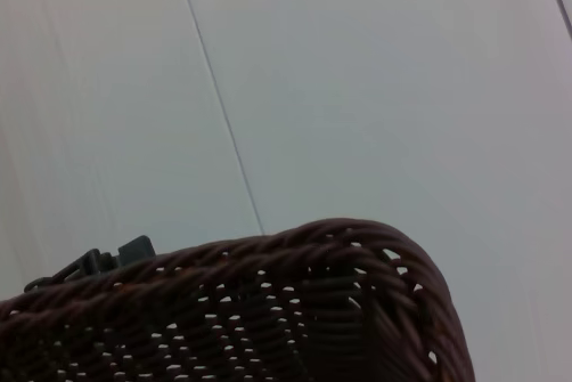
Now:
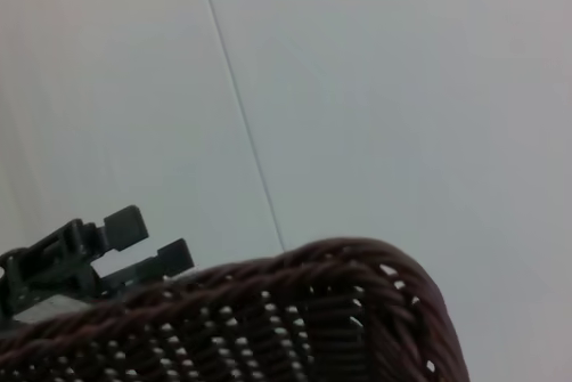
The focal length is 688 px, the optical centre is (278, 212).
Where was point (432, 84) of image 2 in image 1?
[415, 133]
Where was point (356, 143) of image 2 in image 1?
[348, 187]
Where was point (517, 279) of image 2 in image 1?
[499, 307]
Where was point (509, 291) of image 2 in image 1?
[492, 318]
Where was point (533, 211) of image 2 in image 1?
[510, 244]
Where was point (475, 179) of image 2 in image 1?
[457, 217]
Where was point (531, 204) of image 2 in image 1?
[507, 238]
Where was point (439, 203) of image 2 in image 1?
[425, 239]
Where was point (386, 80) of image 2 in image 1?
[374, 130]
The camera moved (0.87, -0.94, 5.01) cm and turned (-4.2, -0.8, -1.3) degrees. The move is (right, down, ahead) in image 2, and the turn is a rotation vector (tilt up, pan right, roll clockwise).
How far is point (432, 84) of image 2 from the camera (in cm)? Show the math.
Same point in image 1: (415, 133)
Lens distortion: small
Without the rotation = (415, 133) rotated by (4.2, 0.8, 1.3) degrees = (429, 84)
Parallax in x = 429 - 432 = -3 px, too small to triangulate
Depth by eye ≈ 48.6 cm
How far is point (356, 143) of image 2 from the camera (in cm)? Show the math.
Same point in image 1: (348, 187)
Lens distortion: small
Without the rotation = (348, 187) rotated by (4.2, 0.8, 1.3) degrees = (359, 138)
Parallax in y = 138 - 143 = -5 px, too small to triangulate
Depth by eye ≈ 54.4 cm
